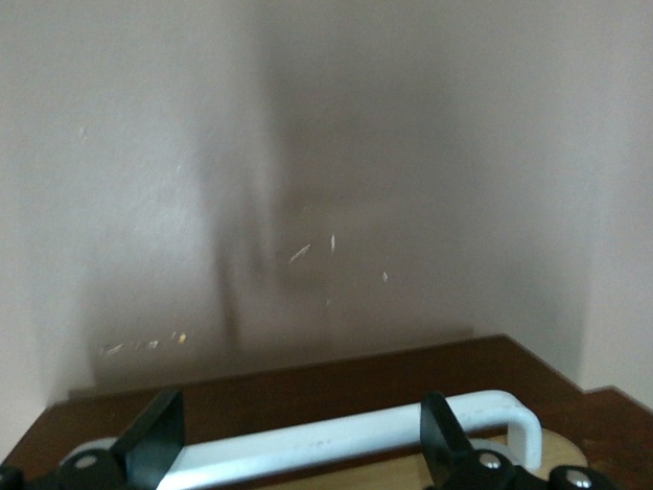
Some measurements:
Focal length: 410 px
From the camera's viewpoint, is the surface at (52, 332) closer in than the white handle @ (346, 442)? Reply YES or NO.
NO
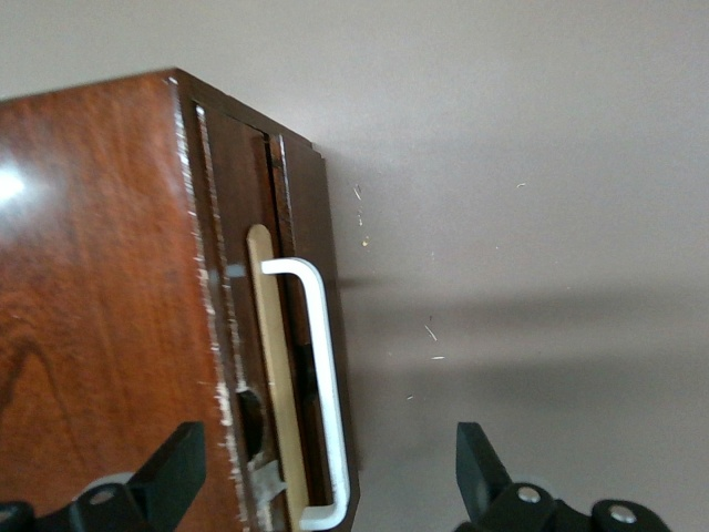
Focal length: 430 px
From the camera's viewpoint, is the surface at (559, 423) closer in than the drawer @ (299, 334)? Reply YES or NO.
NO
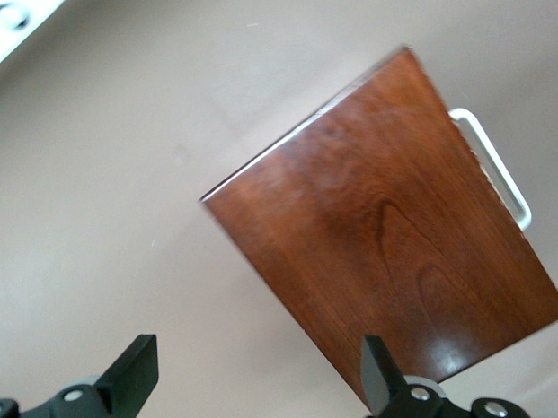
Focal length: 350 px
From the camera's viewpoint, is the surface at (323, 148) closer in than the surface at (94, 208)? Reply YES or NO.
YES
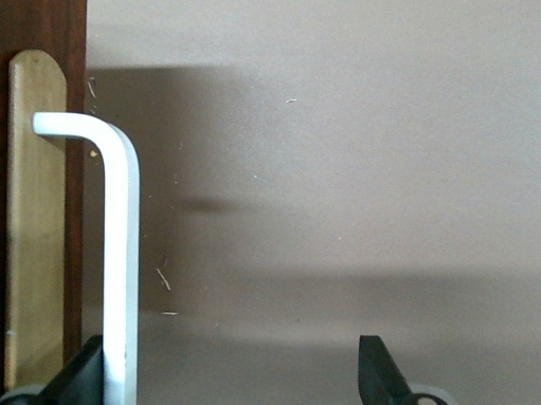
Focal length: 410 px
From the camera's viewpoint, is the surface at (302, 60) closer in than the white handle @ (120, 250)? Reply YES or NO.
NO
